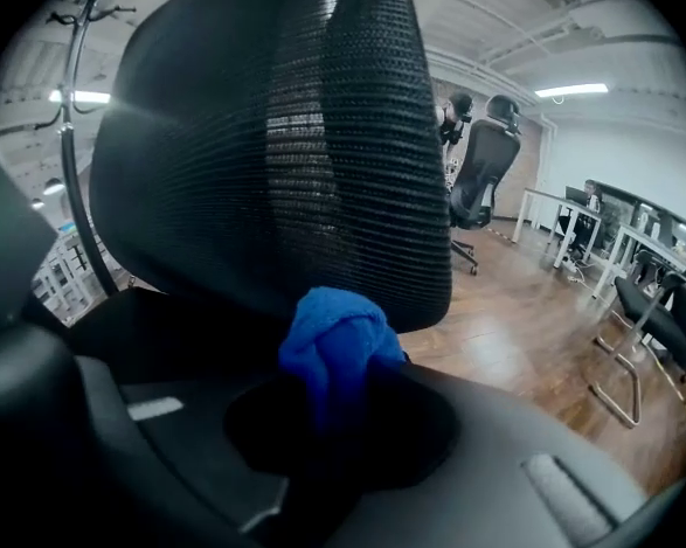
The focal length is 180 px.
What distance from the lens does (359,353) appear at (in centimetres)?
8.4

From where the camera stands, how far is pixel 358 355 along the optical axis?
0.276 ft

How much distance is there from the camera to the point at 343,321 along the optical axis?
0.285ft

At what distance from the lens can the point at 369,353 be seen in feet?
0.283

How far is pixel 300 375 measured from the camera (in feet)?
0.261

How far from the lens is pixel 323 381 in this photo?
8.1cm

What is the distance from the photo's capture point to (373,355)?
0.088 meters

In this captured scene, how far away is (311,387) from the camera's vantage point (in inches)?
3.12
